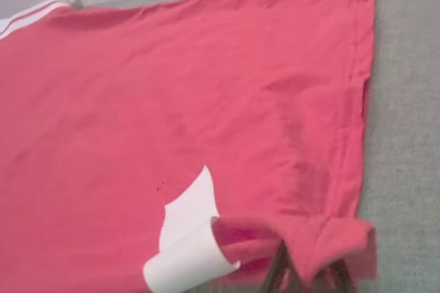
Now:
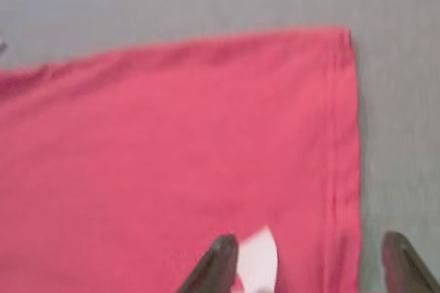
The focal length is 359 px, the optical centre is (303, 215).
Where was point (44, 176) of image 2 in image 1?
[77, 194]
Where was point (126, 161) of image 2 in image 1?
[149, 183]
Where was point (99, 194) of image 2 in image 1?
[124, 211]
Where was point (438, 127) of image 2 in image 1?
[432, 155]
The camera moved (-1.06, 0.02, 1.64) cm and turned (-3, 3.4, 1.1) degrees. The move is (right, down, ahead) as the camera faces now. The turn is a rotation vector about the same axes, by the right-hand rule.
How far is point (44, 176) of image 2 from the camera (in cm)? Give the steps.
Match in image 1: (77, 194)
Lens distortion: small
Corrected for the turn = (77, 194) rotated by (3, -3.4, -1.1) degrees = (44, 179)
Disparity in y = 179 - 176 = 3 px, too small to triangulate
Depth by eye: about 19.8 cm
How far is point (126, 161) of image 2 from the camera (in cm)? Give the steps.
Match in image 1: (149, 183)
Lens distortion: small
Corrected for the turn = (149, 183) rotated by (3, -3.4, -1.1) degrees = (121, 166)
Disparity in x = 121 - 126 = -5 px, too small to triangulate
Depth by eye: about 19.5 cm
